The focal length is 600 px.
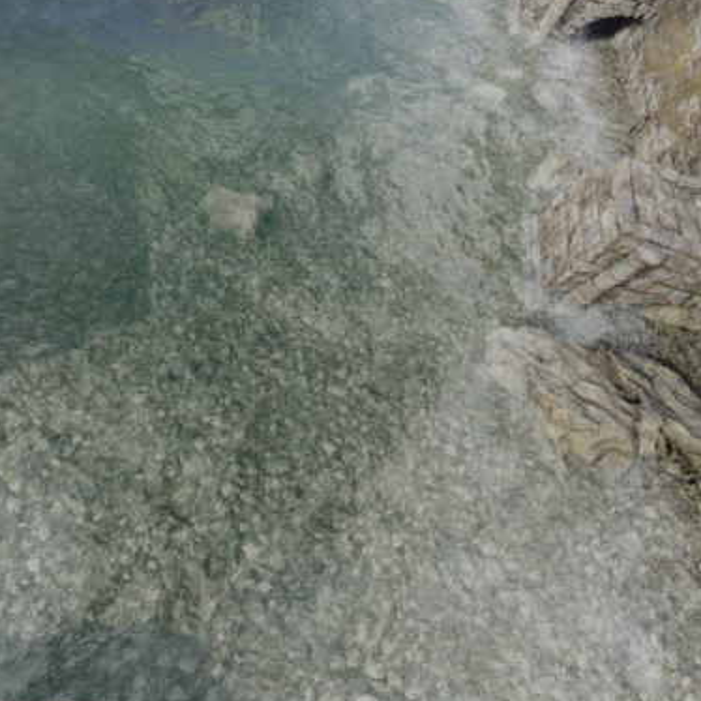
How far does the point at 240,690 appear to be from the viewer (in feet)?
30.1

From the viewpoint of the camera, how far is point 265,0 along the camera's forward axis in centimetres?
1550

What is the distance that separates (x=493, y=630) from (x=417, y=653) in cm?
131

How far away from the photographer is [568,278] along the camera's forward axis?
11803 millimetres

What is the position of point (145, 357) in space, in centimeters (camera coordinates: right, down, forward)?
(-345, 2, 1070)

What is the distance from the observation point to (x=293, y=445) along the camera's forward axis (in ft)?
35.0

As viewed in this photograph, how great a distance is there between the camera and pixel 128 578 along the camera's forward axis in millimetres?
9361

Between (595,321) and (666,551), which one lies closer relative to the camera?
(666,551)

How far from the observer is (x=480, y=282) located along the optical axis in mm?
12874

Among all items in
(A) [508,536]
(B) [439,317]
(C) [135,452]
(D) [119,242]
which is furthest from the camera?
(B) [439,317]

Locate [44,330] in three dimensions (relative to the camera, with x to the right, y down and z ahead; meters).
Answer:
(-4.98, -0.41, 10.40)

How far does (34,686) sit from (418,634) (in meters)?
5.21

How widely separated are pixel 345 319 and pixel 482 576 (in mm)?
5156

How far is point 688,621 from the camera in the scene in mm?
10466

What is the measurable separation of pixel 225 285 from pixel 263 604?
546 cm

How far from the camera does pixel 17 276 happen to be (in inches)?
419

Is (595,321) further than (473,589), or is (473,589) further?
(595,321)

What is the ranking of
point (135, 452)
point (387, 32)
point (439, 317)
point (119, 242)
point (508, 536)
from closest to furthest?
point (135, 452) < point (508, 536) < point (119, 242) < point (439, 317) < point (387, 32)

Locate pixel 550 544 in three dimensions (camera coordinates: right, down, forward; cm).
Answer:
(354, 332, 1074)

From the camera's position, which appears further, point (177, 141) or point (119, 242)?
point (177, 141)

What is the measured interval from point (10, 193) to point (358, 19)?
10216 millimetres

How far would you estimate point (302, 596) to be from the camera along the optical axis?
978 centimetres

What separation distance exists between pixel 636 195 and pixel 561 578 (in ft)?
23.1
